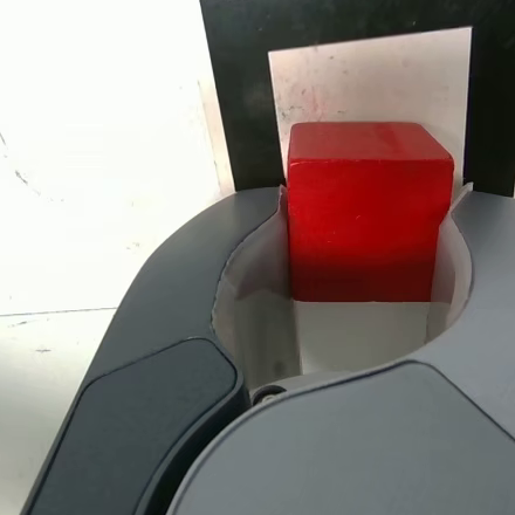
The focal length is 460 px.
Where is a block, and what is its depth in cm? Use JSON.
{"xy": [369, 184], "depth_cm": 11.1}
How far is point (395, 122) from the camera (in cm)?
14.7
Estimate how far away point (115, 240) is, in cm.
17.6
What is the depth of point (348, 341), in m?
0.19
